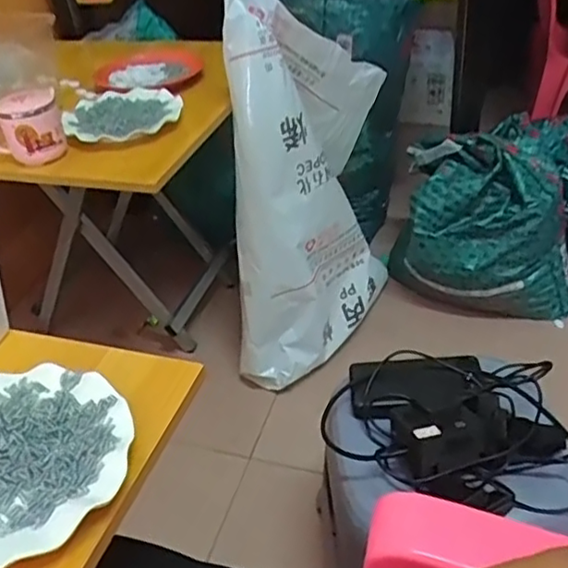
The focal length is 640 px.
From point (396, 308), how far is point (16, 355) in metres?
0.851

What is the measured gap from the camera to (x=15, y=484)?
454 millimetres

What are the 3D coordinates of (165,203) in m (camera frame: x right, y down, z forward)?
(-0.238, -0.161, 1.279)

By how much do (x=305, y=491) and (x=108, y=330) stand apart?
509mm

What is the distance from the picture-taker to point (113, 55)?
120.9 centimetres

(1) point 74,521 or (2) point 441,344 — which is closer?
(1) point 74,521

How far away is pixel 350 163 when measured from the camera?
1306 millimetres

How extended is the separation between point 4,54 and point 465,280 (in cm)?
90.5

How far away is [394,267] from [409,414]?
27.20 inches

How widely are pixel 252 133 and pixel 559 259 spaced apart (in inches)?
24.56

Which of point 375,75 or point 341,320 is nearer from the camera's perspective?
point 375,75

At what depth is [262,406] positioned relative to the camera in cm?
112.1

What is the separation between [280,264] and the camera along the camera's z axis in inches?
40.70

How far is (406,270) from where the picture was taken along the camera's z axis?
1.259m

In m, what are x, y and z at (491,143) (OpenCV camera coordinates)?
(0.361, -0.244, 1.101)

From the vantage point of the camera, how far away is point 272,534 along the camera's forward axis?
1055 mm

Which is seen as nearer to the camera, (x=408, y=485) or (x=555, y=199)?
(x=408, y=485)

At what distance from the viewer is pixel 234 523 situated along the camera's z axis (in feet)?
3.447

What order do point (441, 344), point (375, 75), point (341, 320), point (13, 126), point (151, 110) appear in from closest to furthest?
point (13, 126)
point (151, 110)
point (375, 75)
point (341, 320)
point (441, 344)

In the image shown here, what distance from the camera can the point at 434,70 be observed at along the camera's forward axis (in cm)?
168.5

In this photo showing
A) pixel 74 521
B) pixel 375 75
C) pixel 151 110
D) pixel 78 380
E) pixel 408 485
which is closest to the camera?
pixel 74 521

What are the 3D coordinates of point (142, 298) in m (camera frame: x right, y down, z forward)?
(-0.264, 0.028, 1.189)

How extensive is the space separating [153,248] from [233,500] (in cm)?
55.4
